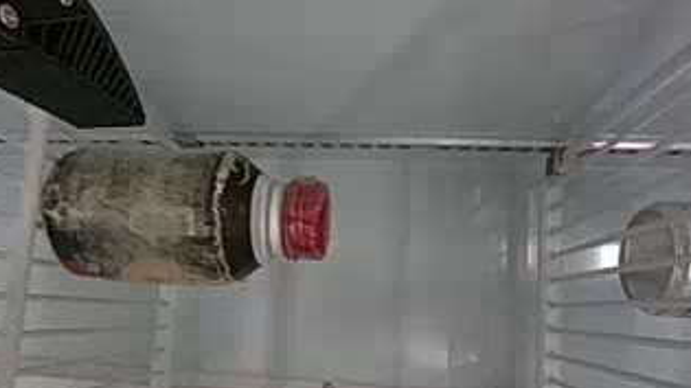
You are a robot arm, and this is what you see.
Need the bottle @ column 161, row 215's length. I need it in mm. 129 millimetres.
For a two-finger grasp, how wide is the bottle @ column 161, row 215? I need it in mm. 59 millimetres.
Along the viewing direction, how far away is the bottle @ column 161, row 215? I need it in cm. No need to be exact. 21 centimetres.
